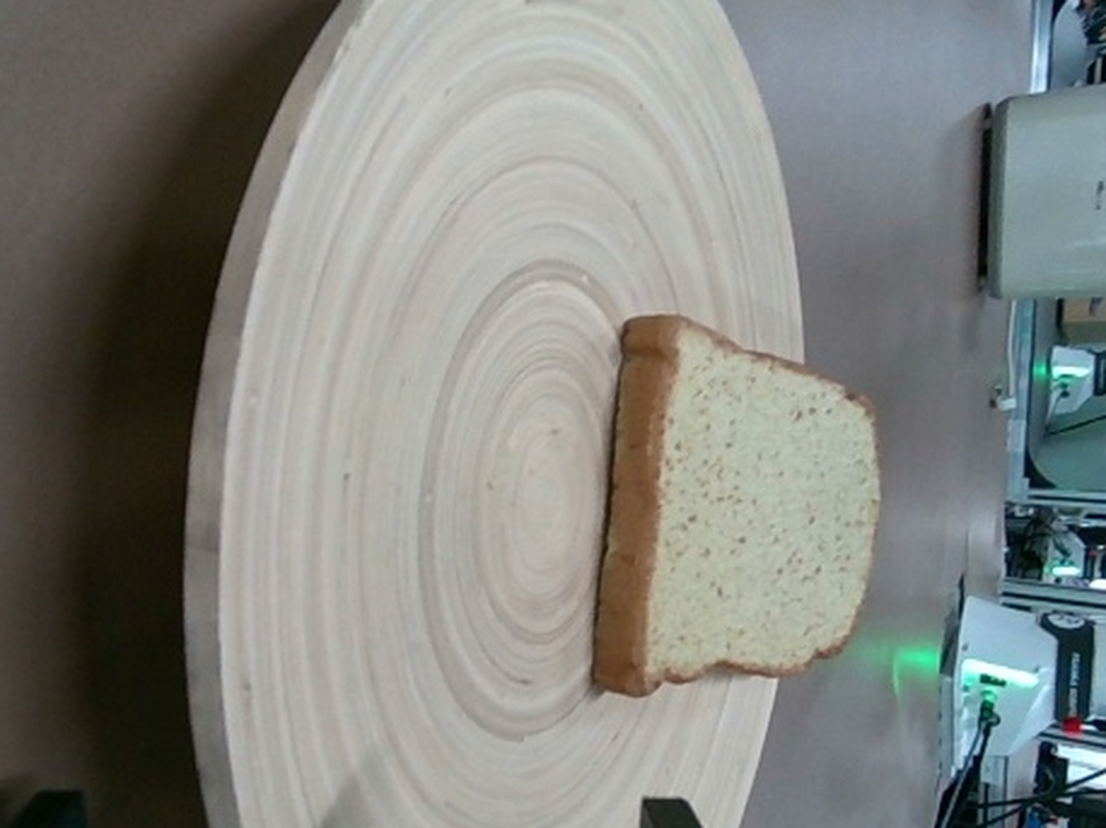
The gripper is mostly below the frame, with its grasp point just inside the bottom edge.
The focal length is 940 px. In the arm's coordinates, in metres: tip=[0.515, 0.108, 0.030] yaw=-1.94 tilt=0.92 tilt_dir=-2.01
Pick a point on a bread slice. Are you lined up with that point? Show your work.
Bread slice: pixel (742, 522)
Where the gripper would land if lowered straight down: (330, 801)
Error right in the image ≈ 0.187 m
Error up in the image ≈ 0.020 m
Image right, in the arm's axes = (cos(yaw), sin(yaw)) = (cos(-1.94), sin(-1.94)) = (-0.361, -0.933)
Image up, in the arm's axes = (-sin(yaw), cos(yaw)) = (0.933, -0.361)
Move = error right × image right + error up × image up = 0.187 × (-0.361, -0.933) + 0.020 × (0.933, -0.361) = (-0.049, -0.182) m
Goal = tip + move = (0.515, 0.108) + (-0.049, -0.182) = (0.466, -0.074) m
Length of the move = √((-0.049)² + (-0.182)²) = 0.188 m
Lined up (within 0.02 m)? 0.188 ≥ 0.02, so no
